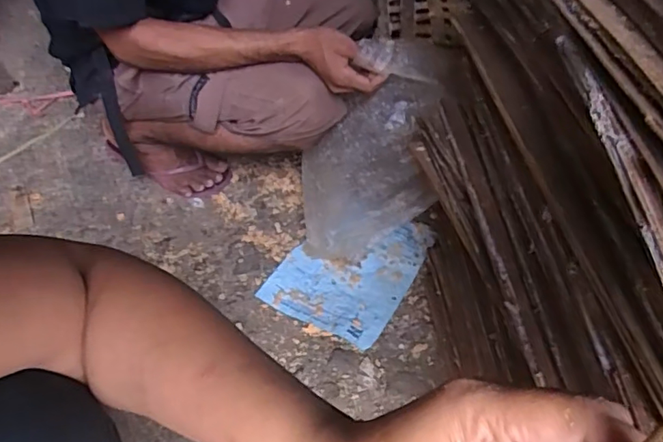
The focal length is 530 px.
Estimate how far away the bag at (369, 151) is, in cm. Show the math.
Edges: (392, 40), (354, 263)
Actual span ≈ 35.0 cm
Span in pixels = sqrt((392 - 354)^2 + (263 - 40)^2) = 226 px
Depth = focal length * actual span / span in pixels = 530 * 35.0 / 226 = 82.1 cm
